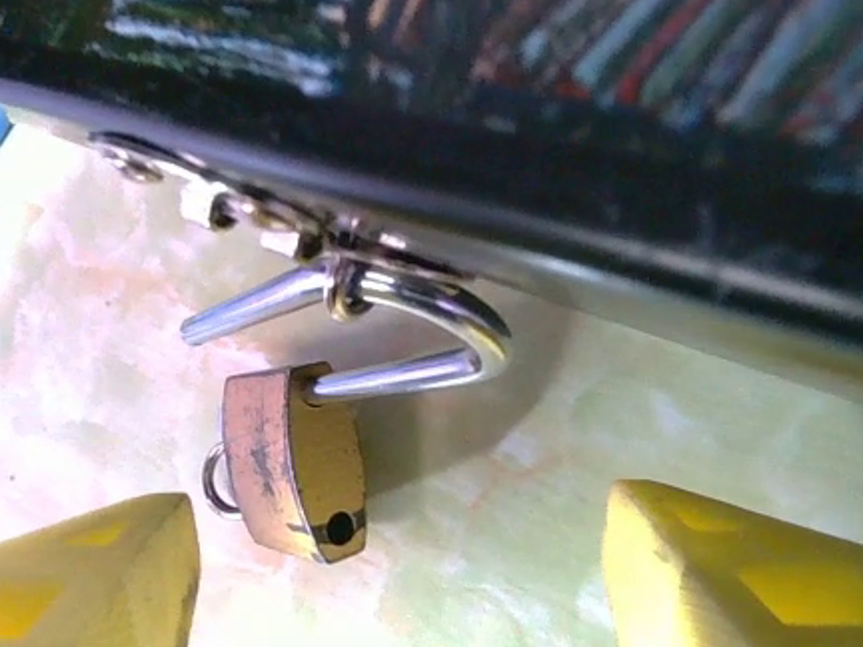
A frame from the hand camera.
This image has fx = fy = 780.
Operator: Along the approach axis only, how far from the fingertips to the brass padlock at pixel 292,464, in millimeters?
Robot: Roughly 22 mm.
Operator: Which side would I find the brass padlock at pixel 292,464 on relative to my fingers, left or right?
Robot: Left.
